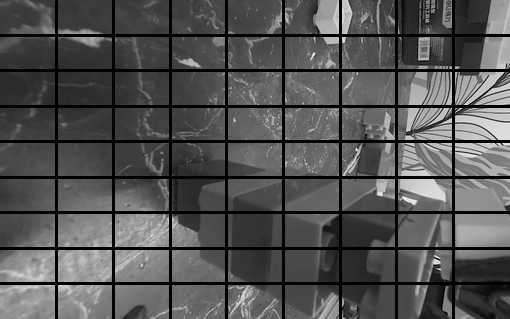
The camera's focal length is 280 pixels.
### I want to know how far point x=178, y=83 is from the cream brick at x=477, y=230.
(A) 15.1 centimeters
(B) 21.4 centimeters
(A)

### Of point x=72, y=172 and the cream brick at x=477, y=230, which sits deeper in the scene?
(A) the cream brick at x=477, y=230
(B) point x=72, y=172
(B)

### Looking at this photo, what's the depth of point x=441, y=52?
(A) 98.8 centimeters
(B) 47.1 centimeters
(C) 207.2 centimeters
(B)

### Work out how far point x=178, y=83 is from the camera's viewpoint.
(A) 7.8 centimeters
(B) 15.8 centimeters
(B)

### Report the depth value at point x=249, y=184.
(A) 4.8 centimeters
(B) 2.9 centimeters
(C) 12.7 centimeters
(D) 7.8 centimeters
(C)

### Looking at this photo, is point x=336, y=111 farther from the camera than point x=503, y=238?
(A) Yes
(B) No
(A)

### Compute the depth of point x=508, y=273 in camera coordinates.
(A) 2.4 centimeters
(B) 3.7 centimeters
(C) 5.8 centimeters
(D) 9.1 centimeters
(D)

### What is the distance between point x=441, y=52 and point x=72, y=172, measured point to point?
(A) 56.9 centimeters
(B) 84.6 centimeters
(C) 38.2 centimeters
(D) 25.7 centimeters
(A)

